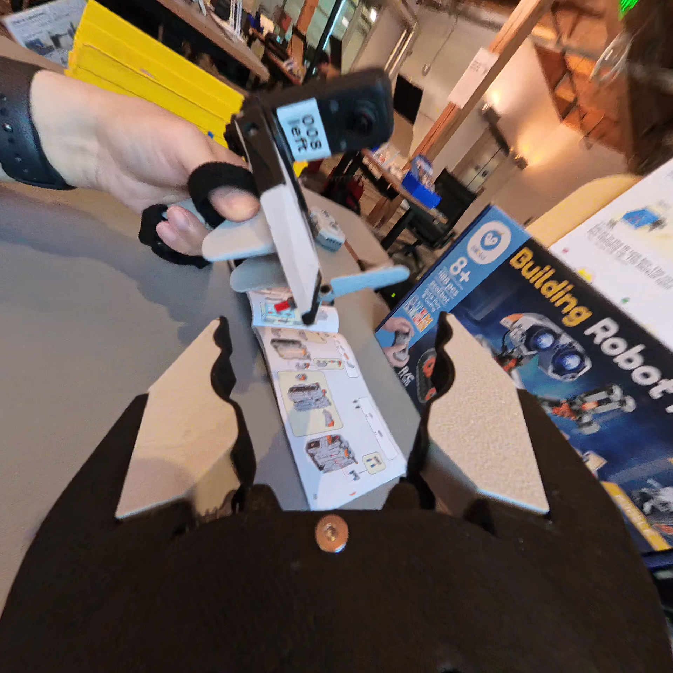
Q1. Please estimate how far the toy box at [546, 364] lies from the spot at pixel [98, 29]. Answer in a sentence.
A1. My estimate is 0.719 m.

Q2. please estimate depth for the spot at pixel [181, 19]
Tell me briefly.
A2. Maybe 1.132 m.

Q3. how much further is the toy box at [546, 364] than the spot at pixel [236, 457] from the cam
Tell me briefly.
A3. Around 0.193 m deeper.

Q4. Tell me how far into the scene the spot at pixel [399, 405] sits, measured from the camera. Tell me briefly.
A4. Roughly 0.358 m.

